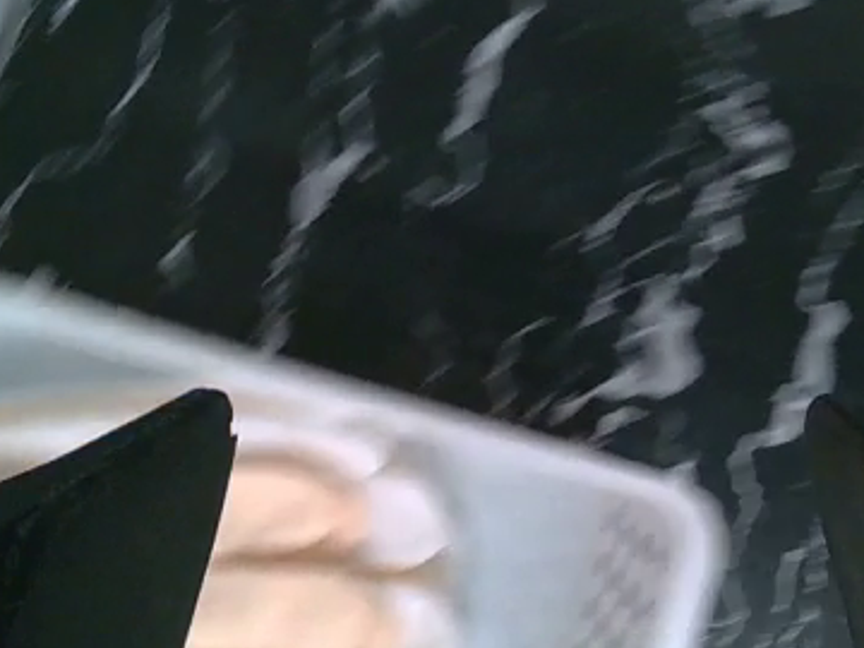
| distance from fingertips to the white perforated storage basket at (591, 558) | 17.5 cm |
